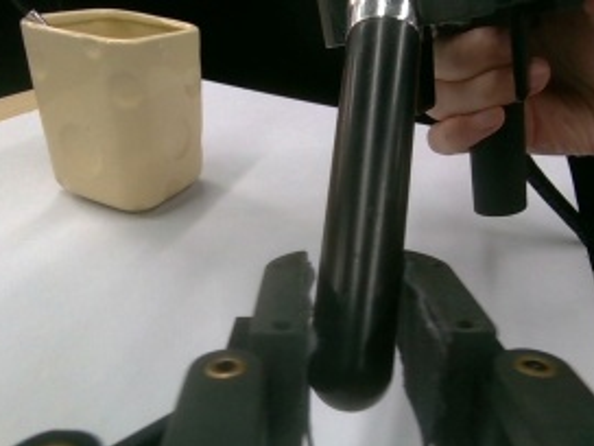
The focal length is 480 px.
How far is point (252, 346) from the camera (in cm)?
7.5
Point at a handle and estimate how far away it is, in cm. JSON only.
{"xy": [365, 197], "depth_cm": 9.6}
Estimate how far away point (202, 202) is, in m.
0.337
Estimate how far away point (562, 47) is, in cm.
21.3
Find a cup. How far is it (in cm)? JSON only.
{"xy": [116, 103], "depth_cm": 26.6}
